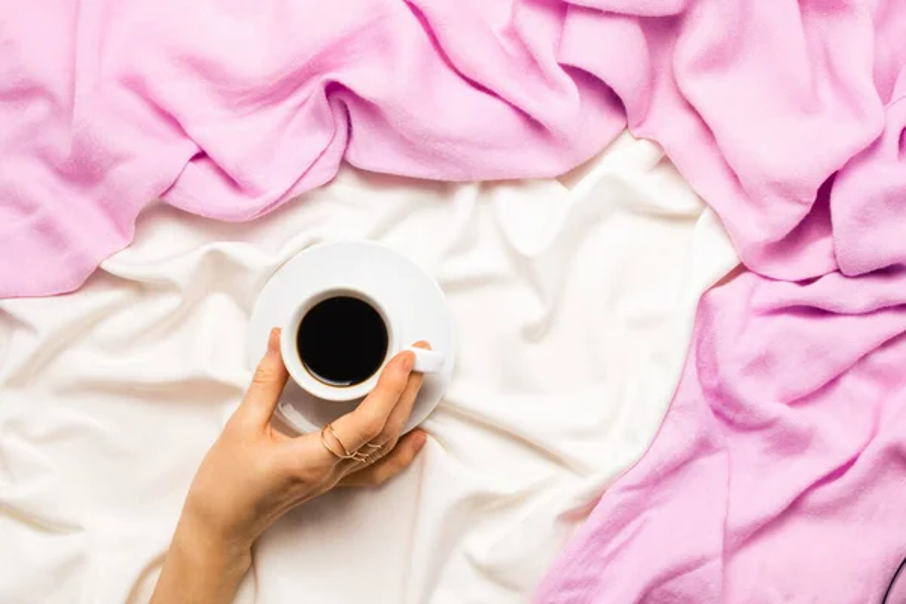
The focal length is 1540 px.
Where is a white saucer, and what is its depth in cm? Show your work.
Position in the image: (385, 289)
Opposite edges: (252, 317), (452, 319)
Size in pixels = √((452 - 252)² + (319 - 317)²) = 200 px
Physical size ≈ 14.0 cm
Distance = focal length × physical size / size in pixels = 1540 × 14.0 / 200 = 107.8 cm
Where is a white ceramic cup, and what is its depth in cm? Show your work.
Position in the image: (369, 384)
Opposite edges: (280, 346), (443, 354)
Size in pixels = √((443 - 280)² + (354 - 346)²) = 163 px
Physical size ≈ 10.9 cm
Distance = focal length × physical size / size in pixels = 1540 × 10.9 / 163 = 103.0 cm
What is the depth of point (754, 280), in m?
1.111
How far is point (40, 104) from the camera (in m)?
1.123
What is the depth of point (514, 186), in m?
1.124
